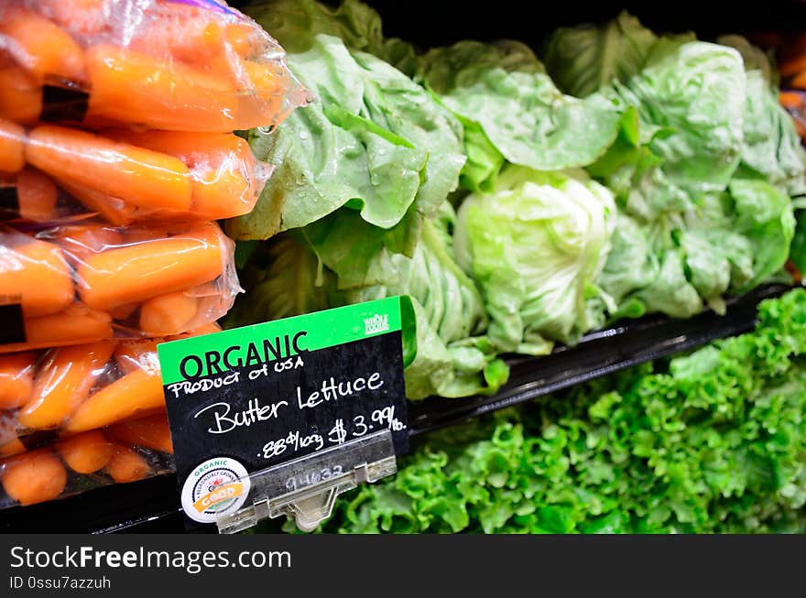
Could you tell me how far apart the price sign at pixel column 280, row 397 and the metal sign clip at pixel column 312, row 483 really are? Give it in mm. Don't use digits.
forty-four millimetres
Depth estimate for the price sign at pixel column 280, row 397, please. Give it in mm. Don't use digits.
three hundred eighty-six millimetres
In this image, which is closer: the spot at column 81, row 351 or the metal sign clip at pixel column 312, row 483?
the spot at column 81, row 351
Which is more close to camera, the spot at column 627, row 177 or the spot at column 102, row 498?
the spot at column 102, row 498
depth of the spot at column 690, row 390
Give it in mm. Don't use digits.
five hundred eighty-five millimetres
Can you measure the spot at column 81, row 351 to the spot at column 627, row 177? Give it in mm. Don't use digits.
three hundred thirty-seven millimetres
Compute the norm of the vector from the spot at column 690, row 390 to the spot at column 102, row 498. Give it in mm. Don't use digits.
three hundred sixty millimetres
